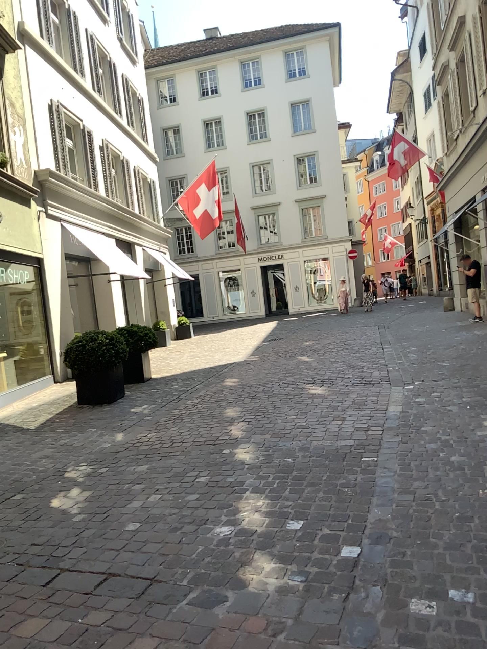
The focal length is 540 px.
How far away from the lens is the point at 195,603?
228 centimetres

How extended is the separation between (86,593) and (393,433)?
2.74 m

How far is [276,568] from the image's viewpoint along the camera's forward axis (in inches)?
97.6

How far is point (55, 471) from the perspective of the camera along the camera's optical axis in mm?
4473

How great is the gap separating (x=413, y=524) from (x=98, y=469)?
2615mm

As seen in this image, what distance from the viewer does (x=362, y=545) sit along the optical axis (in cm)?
261

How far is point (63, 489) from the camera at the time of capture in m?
3.98

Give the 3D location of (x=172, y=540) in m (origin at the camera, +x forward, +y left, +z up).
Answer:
(2.88, 0.39, -1.17)

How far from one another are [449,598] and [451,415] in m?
2.75

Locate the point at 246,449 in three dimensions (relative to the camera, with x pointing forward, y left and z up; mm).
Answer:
(4410, -13, -1037)

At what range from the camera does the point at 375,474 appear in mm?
3525

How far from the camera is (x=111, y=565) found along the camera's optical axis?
269 centimetres

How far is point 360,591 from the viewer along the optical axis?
2.24 meters

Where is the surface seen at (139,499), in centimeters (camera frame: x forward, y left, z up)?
(355, 70, -117)

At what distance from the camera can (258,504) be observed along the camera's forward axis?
127 inches
